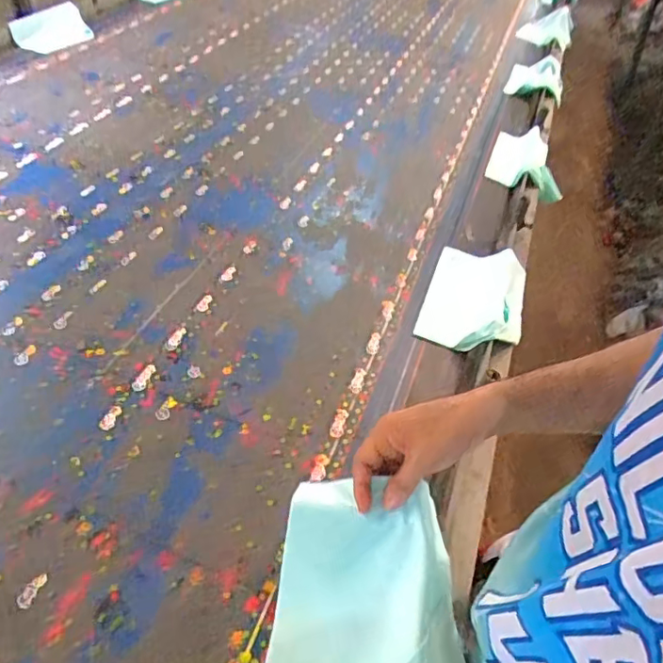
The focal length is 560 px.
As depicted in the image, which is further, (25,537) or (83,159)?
(83,159)

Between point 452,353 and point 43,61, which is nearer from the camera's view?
point 452,353

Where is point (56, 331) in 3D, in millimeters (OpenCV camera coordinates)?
(-378, 1, 765)

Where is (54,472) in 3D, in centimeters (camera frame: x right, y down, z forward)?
(-30.6, 15.5, 61.3)

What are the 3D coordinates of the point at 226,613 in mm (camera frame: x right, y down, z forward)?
(-100, 268, 528)

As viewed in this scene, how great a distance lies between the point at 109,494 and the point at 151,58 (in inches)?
51.39

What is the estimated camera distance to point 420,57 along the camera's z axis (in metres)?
1.743

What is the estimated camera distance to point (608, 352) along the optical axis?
503 mm

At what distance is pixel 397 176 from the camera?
117.9 centimetres

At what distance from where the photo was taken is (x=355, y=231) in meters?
1.013

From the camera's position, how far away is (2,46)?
60.88 inches

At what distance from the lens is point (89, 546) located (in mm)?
560

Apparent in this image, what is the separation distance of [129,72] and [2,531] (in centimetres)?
126.8

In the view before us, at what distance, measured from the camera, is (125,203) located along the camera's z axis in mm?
1007

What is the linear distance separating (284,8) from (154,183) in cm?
120.2

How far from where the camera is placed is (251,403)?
704 millimetres

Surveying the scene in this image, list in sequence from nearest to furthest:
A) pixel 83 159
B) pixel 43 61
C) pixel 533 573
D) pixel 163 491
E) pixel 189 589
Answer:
pixel 533 573, pixel 189 589, pixel 163 491, pixel 83 159, pixel 43 61

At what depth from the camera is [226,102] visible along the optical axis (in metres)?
1.327

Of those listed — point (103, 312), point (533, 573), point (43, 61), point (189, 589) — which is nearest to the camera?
point (533, 573)

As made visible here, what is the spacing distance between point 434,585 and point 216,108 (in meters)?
1.150

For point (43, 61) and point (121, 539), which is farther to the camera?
point (43, 61)

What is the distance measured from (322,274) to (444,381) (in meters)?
0.273

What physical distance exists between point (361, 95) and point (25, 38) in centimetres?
113.0
